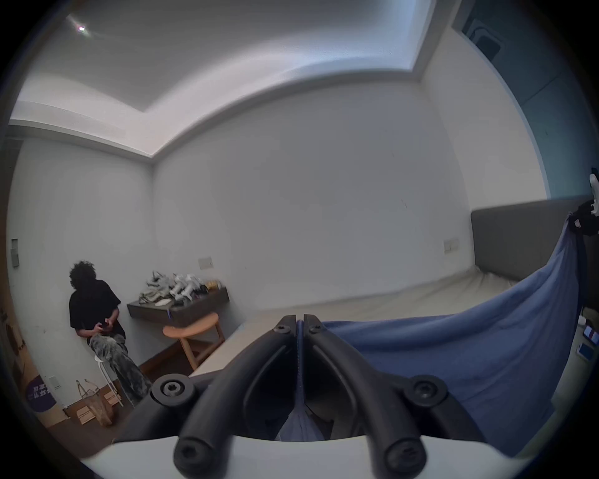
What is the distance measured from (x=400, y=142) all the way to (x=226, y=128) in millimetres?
1614

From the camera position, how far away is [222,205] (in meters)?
1.483

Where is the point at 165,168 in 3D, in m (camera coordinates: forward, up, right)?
(1.630, 0.873, -1.621)

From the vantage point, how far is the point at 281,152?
1.357 m

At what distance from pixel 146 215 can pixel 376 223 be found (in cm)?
242.2

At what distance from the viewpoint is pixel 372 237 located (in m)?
1.261

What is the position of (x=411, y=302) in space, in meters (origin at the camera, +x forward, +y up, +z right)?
(0.980, -0.409, 0.741)

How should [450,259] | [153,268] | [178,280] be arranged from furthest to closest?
[153,268], [178,280], [450,259]

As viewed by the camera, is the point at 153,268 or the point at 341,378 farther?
the point at 153,268

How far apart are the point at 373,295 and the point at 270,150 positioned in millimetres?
1453

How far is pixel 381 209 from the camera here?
1.238 metres

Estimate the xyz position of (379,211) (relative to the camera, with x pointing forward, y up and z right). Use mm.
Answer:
(1242, 217, 601)

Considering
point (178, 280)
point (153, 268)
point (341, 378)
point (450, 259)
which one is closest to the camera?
point (341, 378)

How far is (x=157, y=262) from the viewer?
164.3 cm

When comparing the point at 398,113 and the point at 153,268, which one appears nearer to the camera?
the point at 398,113

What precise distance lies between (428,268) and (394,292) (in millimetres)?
357

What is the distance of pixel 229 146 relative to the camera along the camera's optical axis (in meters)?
1.445

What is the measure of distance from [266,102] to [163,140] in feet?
4.295

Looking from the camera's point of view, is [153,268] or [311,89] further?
[153,268]

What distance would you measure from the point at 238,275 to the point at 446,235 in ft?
5.943

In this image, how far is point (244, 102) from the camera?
1271mm

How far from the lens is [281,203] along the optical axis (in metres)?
1.381

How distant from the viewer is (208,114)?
1.313 metres
